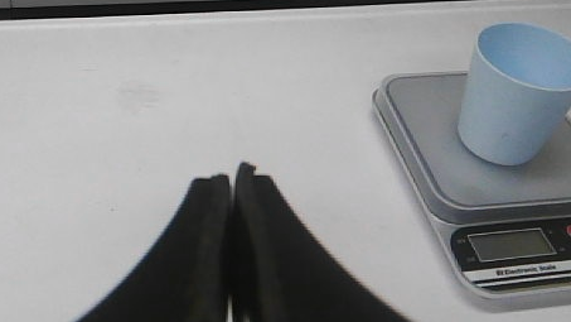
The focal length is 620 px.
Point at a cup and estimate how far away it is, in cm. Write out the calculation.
Location: (499, 111)
Edges: (499, 163), (544, 27)
Size in pixels = sqrt((544 - 499)**2 + (163 - 27)**2) = 143 px
Real size ~ 10.1 cm
Depth = focal length * real size / size in pixels = 620 * 10.1 / 143 = 43.8 cm
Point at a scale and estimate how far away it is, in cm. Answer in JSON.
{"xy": [536, 234], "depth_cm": 42.4}
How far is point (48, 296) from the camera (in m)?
0.392
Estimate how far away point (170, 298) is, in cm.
7.6
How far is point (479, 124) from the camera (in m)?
0.438
